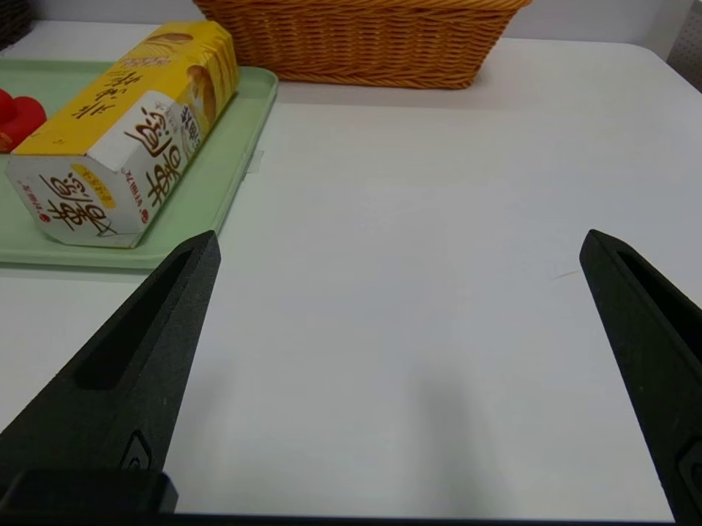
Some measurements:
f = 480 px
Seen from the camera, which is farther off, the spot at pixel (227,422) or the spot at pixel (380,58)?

spot at pixel (380,58)

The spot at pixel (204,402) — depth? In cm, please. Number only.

20.4

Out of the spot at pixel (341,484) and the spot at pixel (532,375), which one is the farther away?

spot at pixel (532,375)

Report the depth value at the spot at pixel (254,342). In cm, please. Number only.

22.9

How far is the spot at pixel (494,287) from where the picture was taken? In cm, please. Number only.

25.8

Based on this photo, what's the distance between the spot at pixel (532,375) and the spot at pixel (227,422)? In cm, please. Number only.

13.7

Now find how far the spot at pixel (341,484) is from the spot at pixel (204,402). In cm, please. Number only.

6.9

